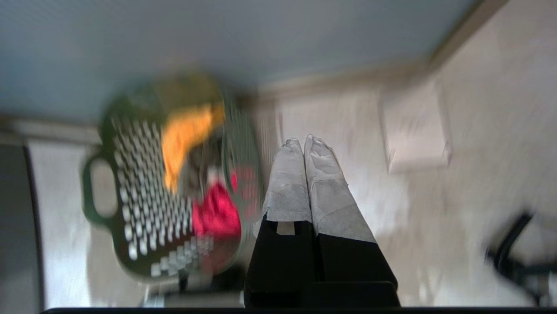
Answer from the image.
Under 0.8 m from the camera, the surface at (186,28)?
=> Yes.
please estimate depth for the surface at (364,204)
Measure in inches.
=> 31 in.
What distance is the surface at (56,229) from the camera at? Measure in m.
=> 0.94 m.
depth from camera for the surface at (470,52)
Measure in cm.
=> 76 cm.
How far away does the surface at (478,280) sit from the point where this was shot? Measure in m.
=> 0.69 m.
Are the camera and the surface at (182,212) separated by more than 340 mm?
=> Yes.
